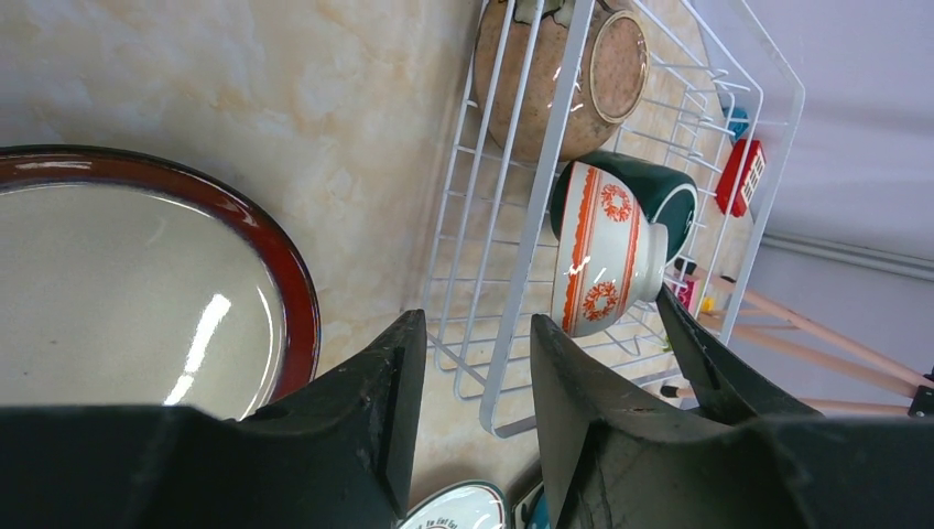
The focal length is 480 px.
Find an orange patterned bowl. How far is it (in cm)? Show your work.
Location: (611, 243)
Endpoints: (601, 329), (621, 183)
Span in the image = √((621 − 601)² + (329 − 183)²) = 147 px
True span ≈ 8.4 cm
Distance = focal length × true span ÷ span in the image = 480 × 8.4 ÷ 147 = 27.4 cm
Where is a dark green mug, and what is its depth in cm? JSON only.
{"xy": [663, 187], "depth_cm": 33.7}
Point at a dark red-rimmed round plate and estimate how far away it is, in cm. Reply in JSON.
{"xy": [160, 303], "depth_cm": 22.7}
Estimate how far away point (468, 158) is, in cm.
35.1
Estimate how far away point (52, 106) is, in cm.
18.9
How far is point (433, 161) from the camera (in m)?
0.328
